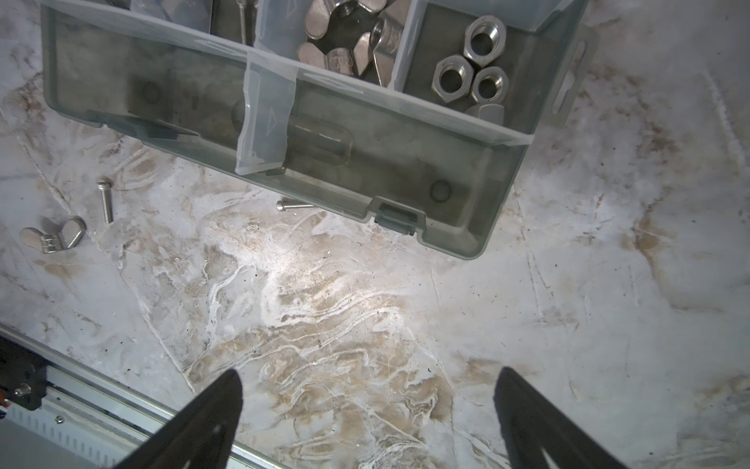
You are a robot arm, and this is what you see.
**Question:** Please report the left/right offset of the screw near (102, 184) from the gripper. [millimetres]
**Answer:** left 234 mm

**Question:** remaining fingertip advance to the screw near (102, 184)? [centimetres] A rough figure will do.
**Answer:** 17 cm

